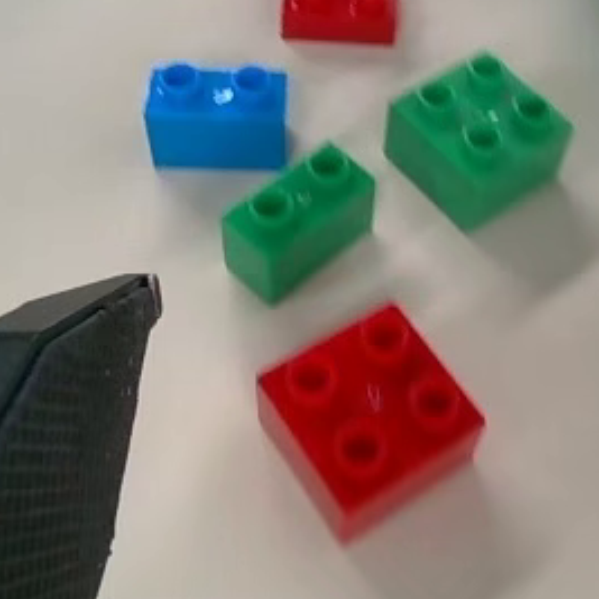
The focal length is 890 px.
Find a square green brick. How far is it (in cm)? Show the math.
Pixel: (474, 137)
Edge pixels: (425, 86), (531, 192)
Apparent size = sqrt((531 - 425)^2 + (192 - 86)^2) = 150 px
Physical size: about 3.8 cm
Depth = focal length * physical size / apparent size = 890 * 3.8 / 150 = 22.5 cm
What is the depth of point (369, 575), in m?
0.174
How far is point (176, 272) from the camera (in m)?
0.207
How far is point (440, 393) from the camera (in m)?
0.169
